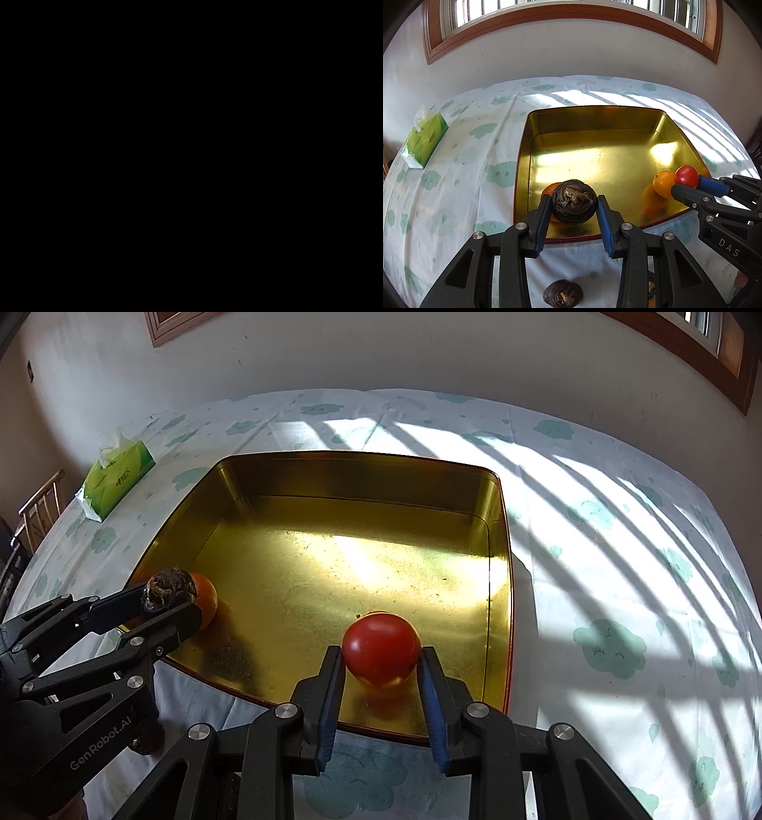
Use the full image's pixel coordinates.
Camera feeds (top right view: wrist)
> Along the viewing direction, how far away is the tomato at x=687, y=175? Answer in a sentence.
That's 11.9 cm.
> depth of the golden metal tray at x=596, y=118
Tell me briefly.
Close to 22.8 cm.
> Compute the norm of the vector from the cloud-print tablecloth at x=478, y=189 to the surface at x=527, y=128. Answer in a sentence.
My estimate is 11.2 cm.
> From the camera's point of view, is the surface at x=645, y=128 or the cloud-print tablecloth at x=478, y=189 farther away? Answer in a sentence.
The more distant is the surface at x=645, y=128.
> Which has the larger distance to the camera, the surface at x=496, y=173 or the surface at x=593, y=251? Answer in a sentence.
The surface at x=496, y=173 is further away.
